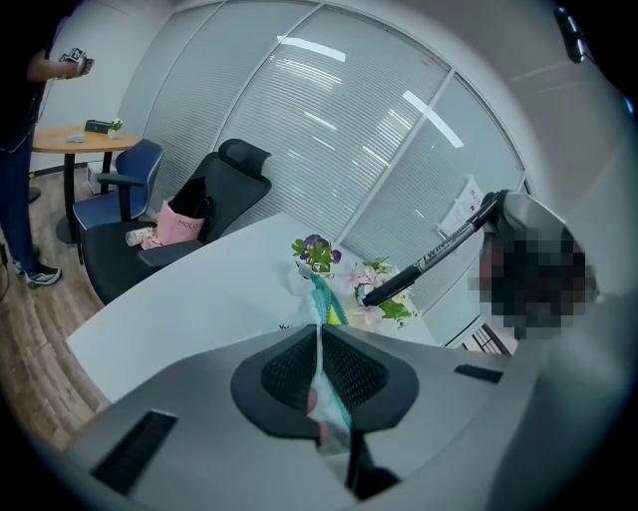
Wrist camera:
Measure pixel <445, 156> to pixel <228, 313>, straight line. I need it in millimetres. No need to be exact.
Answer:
roughly 1363mm
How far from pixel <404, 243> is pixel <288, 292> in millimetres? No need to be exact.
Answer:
roughly 926mm
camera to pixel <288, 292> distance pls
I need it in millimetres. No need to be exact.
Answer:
roughly 368mm
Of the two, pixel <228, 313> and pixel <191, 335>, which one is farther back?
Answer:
pixel <228, 313>
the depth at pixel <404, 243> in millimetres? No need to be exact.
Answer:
roughly 971mm
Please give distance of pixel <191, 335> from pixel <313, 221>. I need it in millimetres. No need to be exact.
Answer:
roughly 871mm
